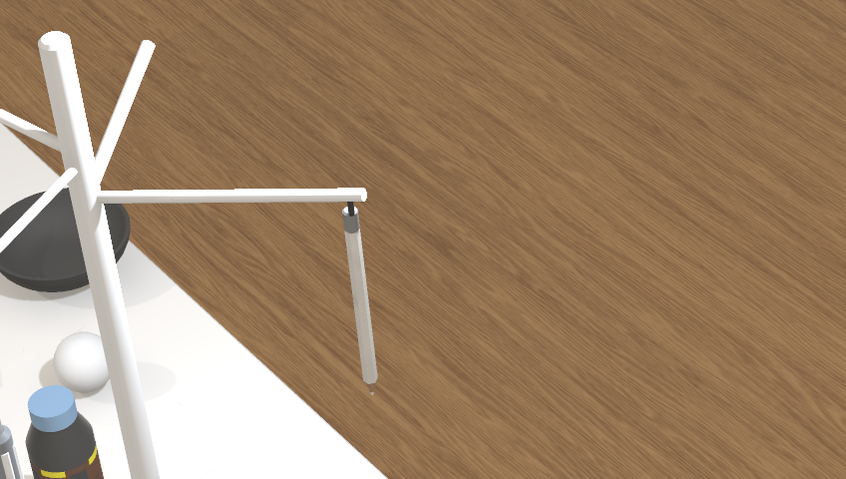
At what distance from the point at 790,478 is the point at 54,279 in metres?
1.07

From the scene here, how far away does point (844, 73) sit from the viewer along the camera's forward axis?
10.309 ft

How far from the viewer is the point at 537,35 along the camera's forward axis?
10.688ft

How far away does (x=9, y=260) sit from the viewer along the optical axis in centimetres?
184.6

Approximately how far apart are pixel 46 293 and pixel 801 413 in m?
1.10

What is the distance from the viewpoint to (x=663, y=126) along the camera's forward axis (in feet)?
10.12

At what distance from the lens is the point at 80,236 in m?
1.32

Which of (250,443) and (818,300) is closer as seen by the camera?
(250,443)

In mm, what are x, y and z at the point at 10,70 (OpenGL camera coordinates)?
(-550, 226, -3288)

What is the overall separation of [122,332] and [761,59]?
1933 mm

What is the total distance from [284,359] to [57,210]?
94.9 cm

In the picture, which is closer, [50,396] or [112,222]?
[50,396]

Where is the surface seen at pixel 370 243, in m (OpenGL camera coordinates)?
(-0.063, -0.005, -2.953)

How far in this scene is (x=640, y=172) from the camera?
301.9 centimetres

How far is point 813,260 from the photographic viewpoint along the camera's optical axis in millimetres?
2868

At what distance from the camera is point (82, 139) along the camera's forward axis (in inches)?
50.31

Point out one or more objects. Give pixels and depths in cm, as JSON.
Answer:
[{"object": "bottle", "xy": [60, 437], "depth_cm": 158.6}, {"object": "bowl", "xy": [54, 243], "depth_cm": 187.0}]

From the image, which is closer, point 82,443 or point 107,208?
point 82,443
